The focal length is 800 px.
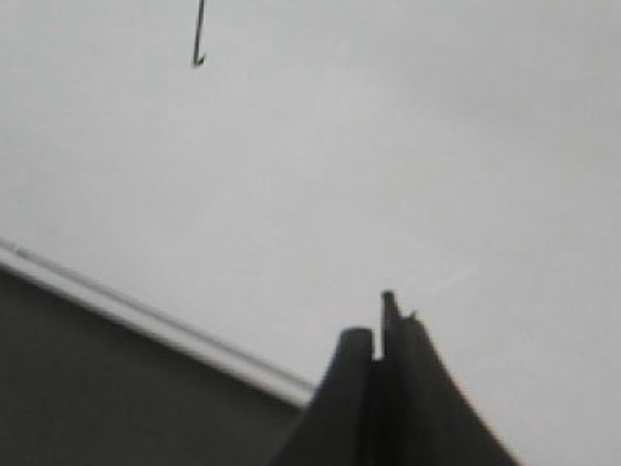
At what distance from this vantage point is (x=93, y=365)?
1.174 metres

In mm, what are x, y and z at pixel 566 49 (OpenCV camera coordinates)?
(117, -84, 352)

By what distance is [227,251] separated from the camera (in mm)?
479

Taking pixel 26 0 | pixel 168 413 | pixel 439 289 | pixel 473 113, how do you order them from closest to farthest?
pixel 473 113 → pixel 439 289 → pixel 26 0 → pixel 168 413

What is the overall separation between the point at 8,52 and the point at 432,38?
0.260 m

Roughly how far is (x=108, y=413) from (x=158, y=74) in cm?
79.2

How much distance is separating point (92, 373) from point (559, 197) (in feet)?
3.015

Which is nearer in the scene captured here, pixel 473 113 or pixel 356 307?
pixel 473 113

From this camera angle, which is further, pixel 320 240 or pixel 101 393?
pixel 101 393

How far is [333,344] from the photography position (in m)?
0.474

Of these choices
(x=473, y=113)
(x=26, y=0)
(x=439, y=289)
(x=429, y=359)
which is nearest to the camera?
(x=429, y=359)

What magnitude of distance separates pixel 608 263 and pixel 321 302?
0.163 m

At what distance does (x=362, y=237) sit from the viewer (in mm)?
438

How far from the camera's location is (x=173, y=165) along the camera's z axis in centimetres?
47.1

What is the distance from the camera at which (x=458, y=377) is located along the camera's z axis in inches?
17.60

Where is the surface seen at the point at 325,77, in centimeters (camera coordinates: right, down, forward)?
(0.7, -8.1, 41.0)

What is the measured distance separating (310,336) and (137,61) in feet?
0.612

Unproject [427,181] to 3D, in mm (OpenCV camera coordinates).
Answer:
(61, -26, 409)

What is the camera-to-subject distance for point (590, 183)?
37.3 cm

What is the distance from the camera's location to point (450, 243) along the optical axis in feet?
1.370

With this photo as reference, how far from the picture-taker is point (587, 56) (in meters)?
0.349

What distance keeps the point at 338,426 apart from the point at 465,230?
13.13 inches

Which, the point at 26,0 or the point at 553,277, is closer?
the point at 553,277
